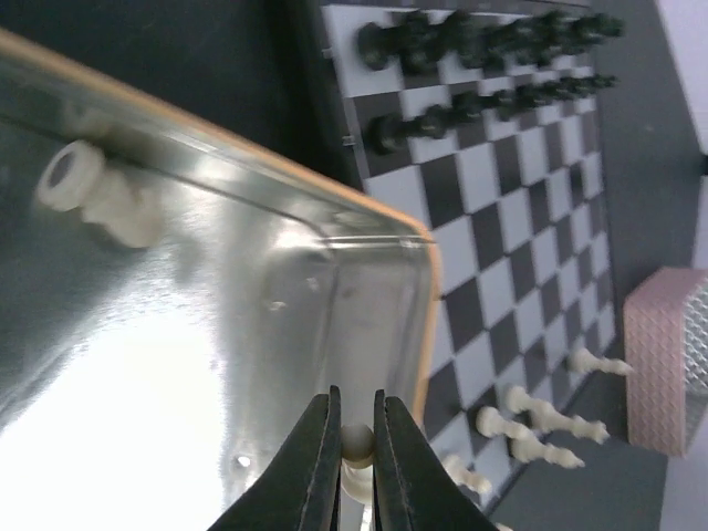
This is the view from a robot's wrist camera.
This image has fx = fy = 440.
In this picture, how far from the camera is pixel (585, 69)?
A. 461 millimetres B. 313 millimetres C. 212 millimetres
B
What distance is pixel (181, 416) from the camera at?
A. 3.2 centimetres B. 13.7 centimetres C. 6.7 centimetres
B
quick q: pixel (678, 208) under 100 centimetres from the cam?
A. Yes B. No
A
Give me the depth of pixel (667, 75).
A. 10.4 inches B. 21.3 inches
B
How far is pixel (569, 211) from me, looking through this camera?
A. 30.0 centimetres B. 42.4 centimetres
A
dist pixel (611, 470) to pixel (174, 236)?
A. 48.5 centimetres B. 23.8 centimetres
A
